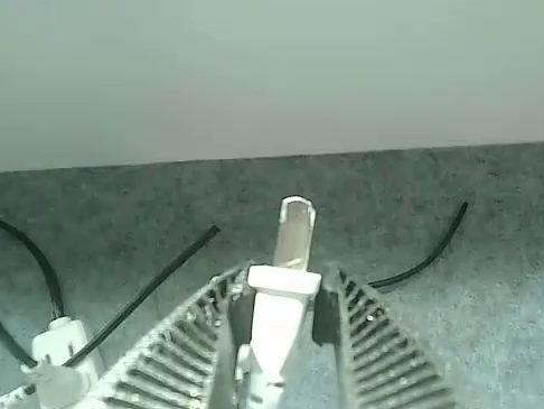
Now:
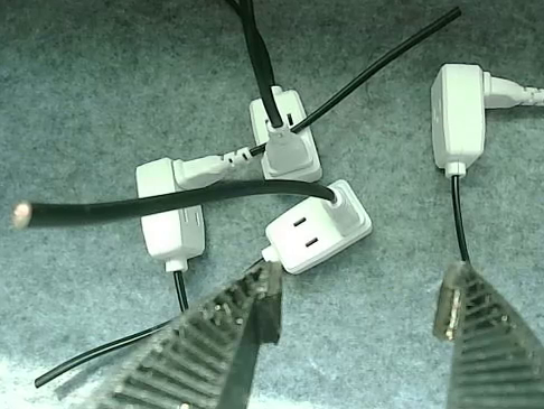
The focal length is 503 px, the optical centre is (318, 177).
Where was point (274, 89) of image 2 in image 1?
[59, 321]
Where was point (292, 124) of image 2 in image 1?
[71, 355]
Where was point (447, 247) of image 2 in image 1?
out of view
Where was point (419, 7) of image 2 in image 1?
[203, 225]
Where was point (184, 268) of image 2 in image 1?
out of view
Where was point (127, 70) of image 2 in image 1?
out of view
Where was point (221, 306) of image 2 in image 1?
on the gripper
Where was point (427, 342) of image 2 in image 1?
out of view
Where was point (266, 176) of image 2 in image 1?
out of view
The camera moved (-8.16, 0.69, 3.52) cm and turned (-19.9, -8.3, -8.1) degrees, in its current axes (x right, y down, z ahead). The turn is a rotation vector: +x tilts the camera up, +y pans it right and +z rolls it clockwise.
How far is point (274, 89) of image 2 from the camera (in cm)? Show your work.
Match in image 1: (59, 321)
Lens distortion: small
Without the rotation = (59, 321) rotated by (19.9, 8.3, 8.1) degrees = (147, 110)
Shift in x = 147 - 274 = -127 px
Pixels from centre = 147 - 318 = -171 px
Depth = (focal length * move right - pixels from centre * move ahead) / shift = (503 * (-8.16) - (-171) * 3.52) / (-127) = (-4104.48 - (-601.92)) / (-127) = -3502.56 / (-127) = 27.6 cm
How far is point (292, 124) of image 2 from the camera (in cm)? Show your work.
Match in image 1: (71, 355)
Lens distortion: small
Without the rotation = (71, 355) rotated by (19.9, 8.3, 8.1) degrees = (157, 142)
Shift in x = 157 - 292 = -135 px
Pixels from centre = 157 - 318 = -161 px
Depth = (focal length * move right - pixels from centre * move ahead) / shift = (503 * (-8.16) - (-161) * 3.52) / (-135) = (-4104.48 - (-566.72)) / (-135) = -3537.76 / (-135) = 26.2 cm
